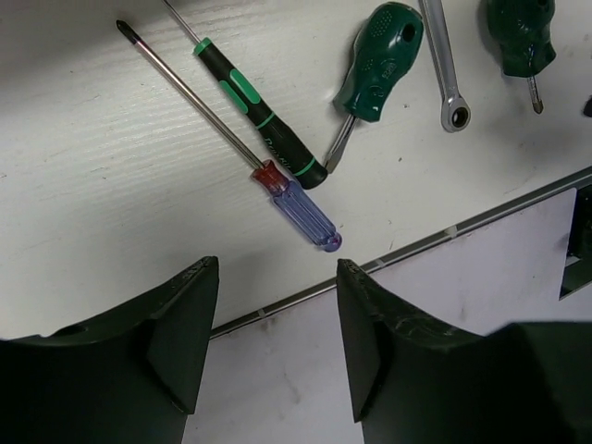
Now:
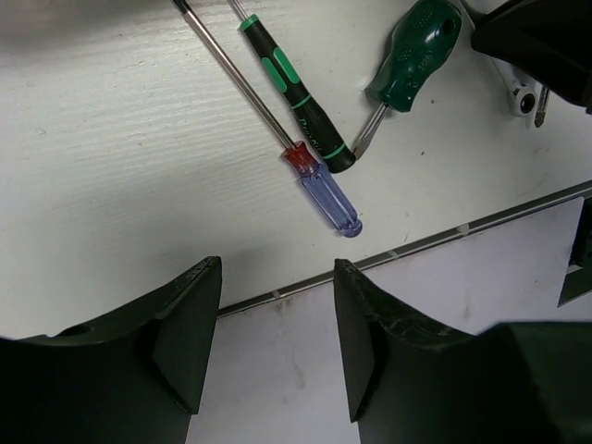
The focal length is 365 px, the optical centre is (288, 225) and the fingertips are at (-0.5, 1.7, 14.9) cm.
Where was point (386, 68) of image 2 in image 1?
[351, 79]
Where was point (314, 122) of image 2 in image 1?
[280, 140]
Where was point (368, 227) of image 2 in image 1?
[349, 238]
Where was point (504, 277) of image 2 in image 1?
[499, 275]
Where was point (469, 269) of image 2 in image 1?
[461, 271]
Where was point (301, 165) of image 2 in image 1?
[271, 184]
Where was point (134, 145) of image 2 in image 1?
[98, 180]
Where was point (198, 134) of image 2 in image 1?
[163, 162]
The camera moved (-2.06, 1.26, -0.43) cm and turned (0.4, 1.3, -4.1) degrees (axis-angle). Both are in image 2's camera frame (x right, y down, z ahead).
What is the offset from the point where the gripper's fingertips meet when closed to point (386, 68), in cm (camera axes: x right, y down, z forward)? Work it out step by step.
In image 1: (351, 79)
Lens distortion: small
Corrected for the turn = (351, 79) rotated by (-0.4, -1.3, 4.1) degrees = (352, 87)
Parallax in x = 352 - 386 = -34 px
Pixels from centre = 352 - 288 = 64 px
Depth = (focal length * move right - pixels from centre * move ahead) / parallax = (365 * (-2.06) - 64 * (-0.43)) / (-34) = (-751.9 - (-27.52)) / (-34) = -724.38 / (-34) = 21.3 cm
Right of the camera = (x - centre x) * depth / focal length = (386 - 288) * 21.3 / 365 = 5.7 cm
Down from the camera = (y - centre y) * depth / focal length = (68 - 225) * 21.3 / 365 = -9.2 cm
Offset = (right, down, depth) - fingertips = (5.7, -9.2, 21.3) - (-0.5, 1.7, 14.9) = (6.2, -10.9, 6.4) cm
Would the fingertips close on that exact spot? no
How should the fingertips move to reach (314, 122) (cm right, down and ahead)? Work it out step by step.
In image 1: (280, 140)
Lens distortion: small
Corrected for the turn = (280, 140) rotated by (-0.4, -1.3, 4.1) degrees = (278, 142)
Parallax in x = 278 - 314 = -36 px
Pixels from centre = 278 - 288 = -10 px
Depth = (focal length * move right - pixels from centre * move ahead) / parallax = (365 * (-2.06) - (-10) * (-0.43)) / (-36) = (-751.9 - 4.3) / (-36) = -756.2 / (-36) = 21.0 cm
Right of the camera = (x - centre x) * depth / focal length = (314 - 288) * 21.0 / 365 = 1.5 cm
Down from the camera = (y - centre y) * depth / focal length = (122 - 225) * 21.0 / 365 = -5.9 cm
Offset = (right, down, depth) - fingertips = (1.5, -5.9, 21.0) - (-0.5, 1.7, 14.9) = (2.0, -7.6, 6.1) cm
Would the fingertips close on that exact spot? no
